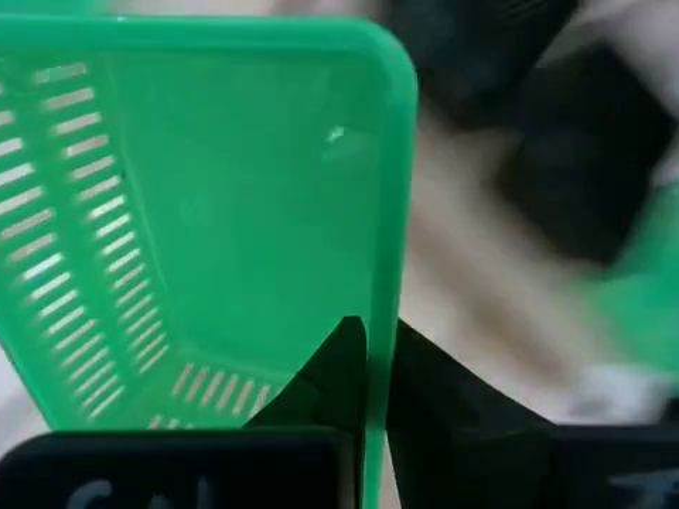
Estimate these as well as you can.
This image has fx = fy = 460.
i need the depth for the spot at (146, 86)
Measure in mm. 159 mm.
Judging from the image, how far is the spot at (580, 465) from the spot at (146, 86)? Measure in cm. 16.9 cm.
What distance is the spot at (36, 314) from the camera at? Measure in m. 0.148 m.
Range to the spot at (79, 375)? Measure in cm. 16.8 cm.
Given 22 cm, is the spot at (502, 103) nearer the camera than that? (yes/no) No.
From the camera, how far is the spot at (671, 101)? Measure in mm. 389 mm.
